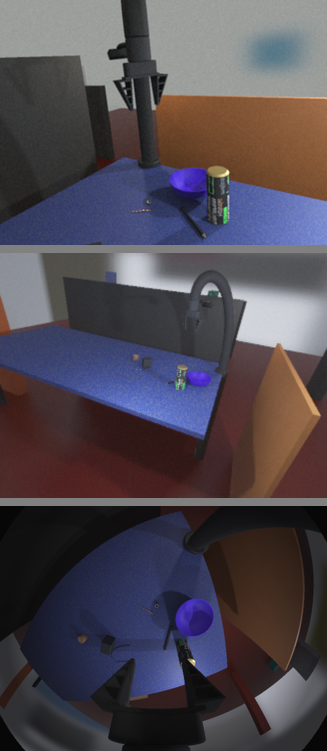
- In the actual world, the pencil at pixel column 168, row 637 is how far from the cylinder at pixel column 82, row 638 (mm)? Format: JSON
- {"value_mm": 379}
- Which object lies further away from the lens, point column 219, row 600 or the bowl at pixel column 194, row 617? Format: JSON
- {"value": "point column 219, row 600"}
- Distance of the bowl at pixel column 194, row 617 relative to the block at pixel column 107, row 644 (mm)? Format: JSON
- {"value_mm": 350}
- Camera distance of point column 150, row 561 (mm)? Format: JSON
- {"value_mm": 342}
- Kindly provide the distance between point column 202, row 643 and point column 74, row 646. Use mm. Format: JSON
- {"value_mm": 642}
